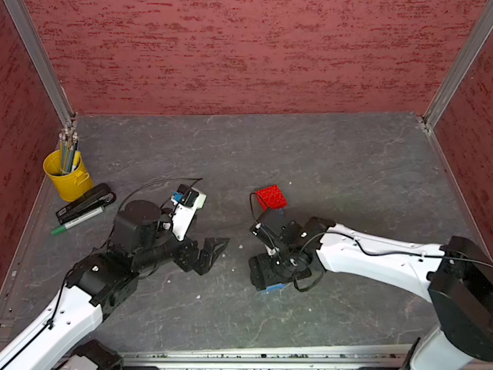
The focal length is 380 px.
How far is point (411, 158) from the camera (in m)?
1.14
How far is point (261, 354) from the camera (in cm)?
81.9
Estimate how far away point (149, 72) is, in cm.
113.1
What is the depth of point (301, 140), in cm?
118.9
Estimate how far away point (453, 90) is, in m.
1.15
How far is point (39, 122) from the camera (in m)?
1.11
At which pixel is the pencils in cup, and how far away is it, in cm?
(70, 153), 95.6 cm
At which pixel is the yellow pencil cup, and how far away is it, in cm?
(71, 186), 98.2 cm
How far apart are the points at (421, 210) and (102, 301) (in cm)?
85.6
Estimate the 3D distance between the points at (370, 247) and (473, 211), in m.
0.70
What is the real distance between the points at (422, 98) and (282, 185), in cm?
55.3
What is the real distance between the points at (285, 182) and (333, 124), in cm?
28.6
